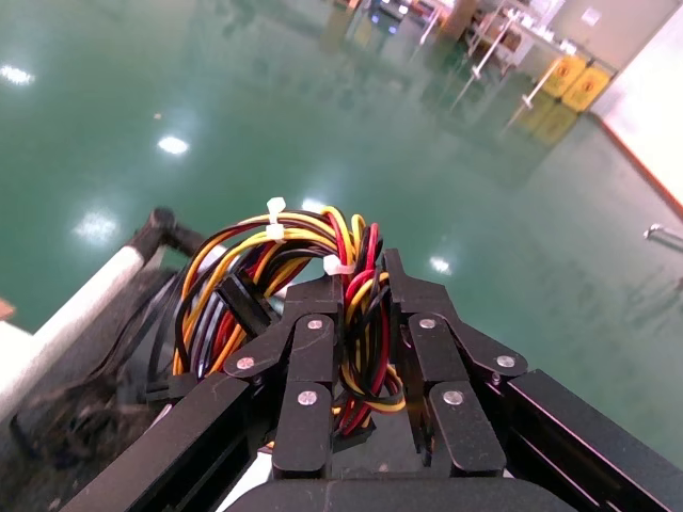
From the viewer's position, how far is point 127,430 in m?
0.381

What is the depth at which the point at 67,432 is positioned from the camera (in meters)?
0.356

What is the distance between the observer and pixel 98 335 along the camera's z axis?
0.422m

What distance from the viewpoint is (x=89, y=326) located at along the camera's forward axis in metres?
0.421

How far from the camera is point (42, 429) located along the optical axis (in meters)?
0.348

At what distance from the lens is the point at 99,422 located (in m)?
0.373

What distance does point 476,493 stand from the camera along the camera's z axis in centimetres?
6.3

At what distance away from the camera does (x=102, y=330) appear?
42.7 cm

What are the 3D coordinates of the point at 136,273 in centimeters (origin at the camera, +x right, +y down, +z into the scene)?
(-21.6, 1.9, 48.4)

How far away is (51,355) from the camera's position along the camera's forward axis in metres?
0.381
